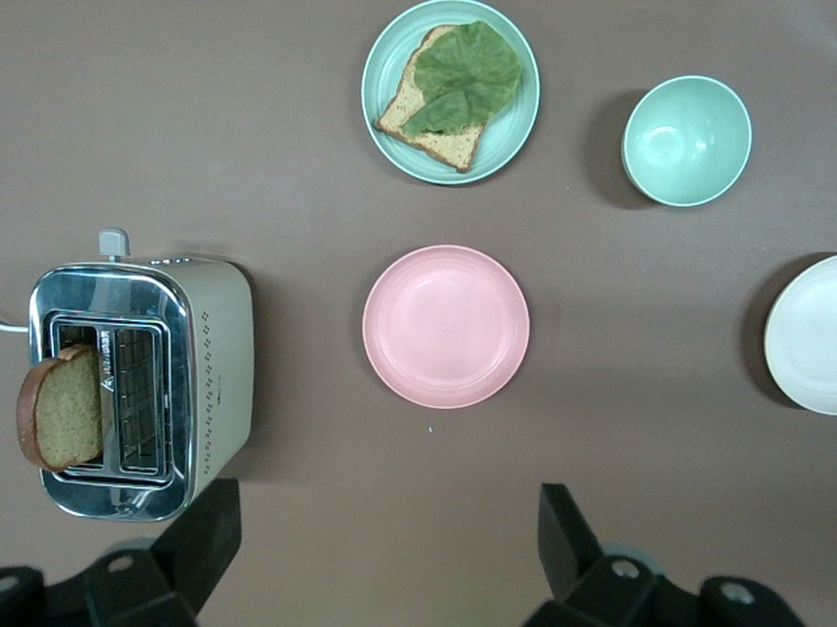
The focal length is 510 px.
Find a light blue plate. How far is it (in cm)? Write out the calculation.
Position in the image: (510, 127)
Opposite edges: (361, 92), (539, 92)
Apparent size = 539 - 361 = 178 px
True size ≈ 20.1 cm
Distance = focal length × true size / apparent size = 510 × 20.1 / 178 = 57.6 cm
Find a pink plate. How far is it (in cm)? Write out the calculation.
Position in the image: (446, 316)
Opposite edges: (362, 327), (529, 327)
Apparent size = 529 - 362 = 167 px
True size ≈ 20.2 cm
Distance = focal length × true size / apparent size = 510 × 20.2 / 167 = 61.7 cm
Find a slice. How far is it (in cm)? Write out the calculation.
Position in the image: (59, 410)
Opposite edges: (56, 358), (61, 469)
Apparent size = √((61 - 56)² + (469 - 358)²) = 111 px
True size ≈ 10.1 cm
Distance = focal length × true size / apparent size = 510 × 10.1 / 111 = 46.4 cm
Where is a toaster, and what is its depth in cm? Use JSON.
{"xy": [166, 320], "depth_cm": 45.5}
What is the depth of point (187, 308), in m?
0.459
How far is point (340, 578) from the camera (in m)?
0.685
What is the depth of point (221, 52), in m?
0.585
